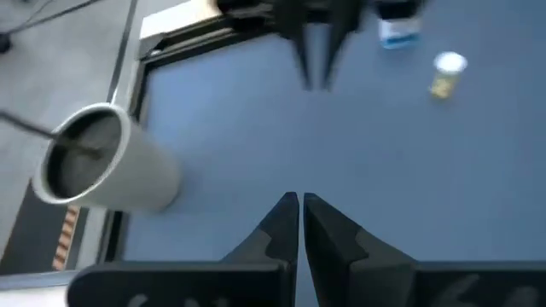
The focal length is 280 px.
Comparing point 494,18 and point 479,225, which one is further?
point 494,18

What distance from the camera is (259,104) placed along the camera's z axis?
1.484ft

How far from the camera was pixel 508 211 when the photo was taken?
29.1 cm

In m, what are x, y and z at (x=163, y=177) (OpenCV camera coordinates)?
(-0.157, 0.030, 0.387)

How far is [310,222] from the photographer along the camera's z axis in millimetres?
89

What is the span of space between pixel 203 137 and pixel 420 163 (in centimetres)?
32.3

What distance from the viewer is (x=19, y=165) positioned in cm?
193.9

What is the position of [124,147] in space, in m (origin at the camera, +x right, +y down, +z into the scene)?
(-0.172, -0.010, 0.312)

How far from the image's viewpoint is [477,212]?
299 mm

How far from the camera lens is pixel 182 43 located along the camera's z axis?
0.560 metres

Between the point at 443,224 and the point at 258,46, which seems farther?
the point at 258,46

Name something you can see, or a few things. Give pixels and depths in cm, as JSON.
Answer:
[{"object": "pale cap", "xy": [450, 61], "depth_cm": 31.7}, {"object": "white plant pot", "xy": [101, 166], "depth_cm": 33.0}]

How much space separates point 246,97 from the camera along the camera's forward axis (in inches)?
18.40

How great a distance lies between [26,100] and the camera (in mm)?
2272

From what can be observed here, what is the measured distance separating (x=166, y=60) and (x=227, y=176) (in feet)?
1.011

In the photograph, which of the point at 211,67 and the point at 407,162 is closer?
the point at 407,162

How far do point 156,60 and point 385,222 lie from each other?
1.705ft

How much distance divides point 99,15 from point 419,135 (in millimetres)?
3042
